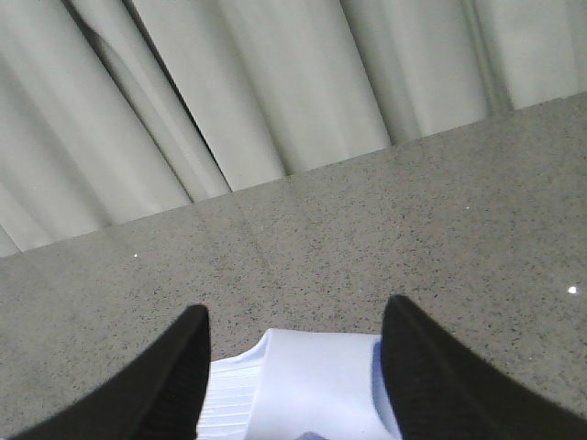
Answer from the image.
**Question:** camera to pixel (x=117, y=107) distance pls
(in millimeters) Return JSON.
**Answer:** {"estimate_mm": 678}

**Question:** What's the distance from my viewpoint to pixel (x=24, y=326) (millimeters)? Return JSON.
**Answer:** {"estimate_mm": 607}

**Question:** Looking at this photo, what's the depth of pixel (x=535, y=114) (millimeters)? Return JSON.
**Answer:** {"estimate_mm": 583}

**Question:** Which has the lower depth value, pixel (x=306, y=276) or pixel (x=221, y=415)? Return JSON.
**Answer:** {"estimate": "pixel (x=221, y=415)"}

**Question:** Distance of pixel (x=431, y=137) from the lens (millimeters)? Return JSON.
**Answer:** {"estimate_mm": 634}

**Question:** Tell me the distance from the viewpoint to pixel (x=520, y=170). (in millimeters) Return JSON.
**Answer:** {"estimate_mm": 491}

